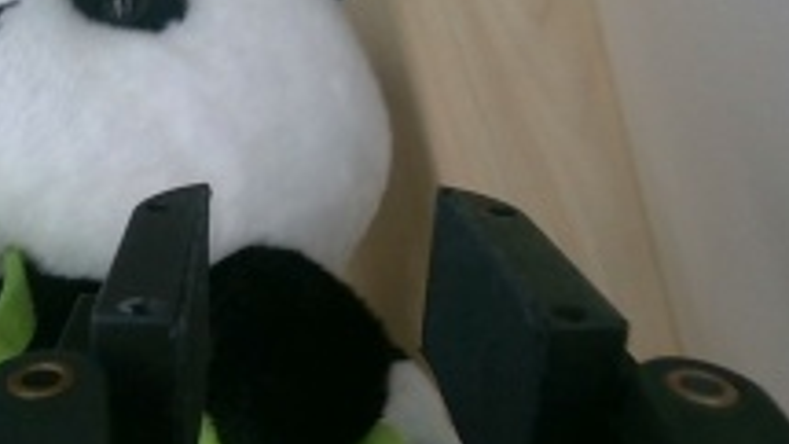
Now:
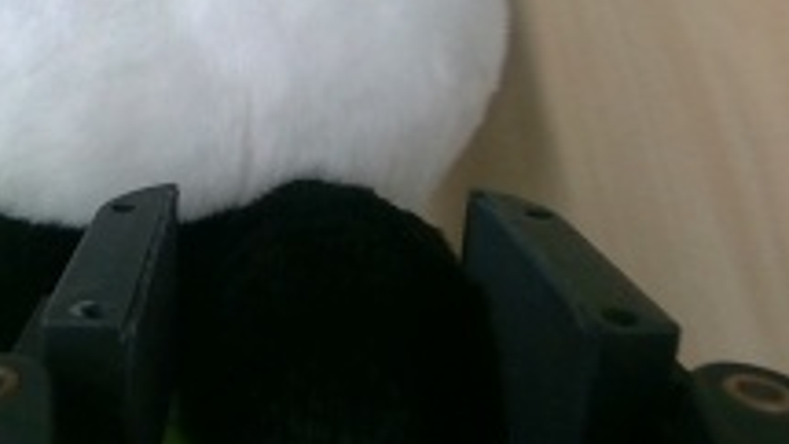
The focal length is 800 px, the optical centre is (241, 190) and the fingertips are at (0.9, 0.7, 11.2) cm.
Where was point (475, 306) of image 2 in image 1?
[379, 334]
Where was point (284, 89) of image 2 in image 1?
[241, 185]
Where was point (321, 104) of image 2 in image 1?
[264, 195]
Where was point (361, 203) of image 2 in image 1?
[297, 258]
